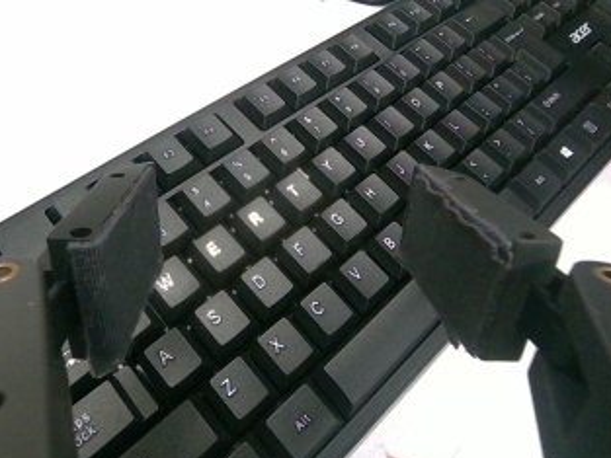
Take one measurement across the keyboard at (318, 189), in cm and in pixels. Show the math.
Real size ≈ 13.1 cm
Opposite edges: (256, 80), (421, 369)
Apparent size = √((421 − 256)² + (369 − 80)²) = 333 px
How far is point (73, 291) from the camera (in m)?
0.079
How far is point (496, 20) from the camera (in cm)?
21.9
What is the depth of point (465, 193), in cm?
9.2
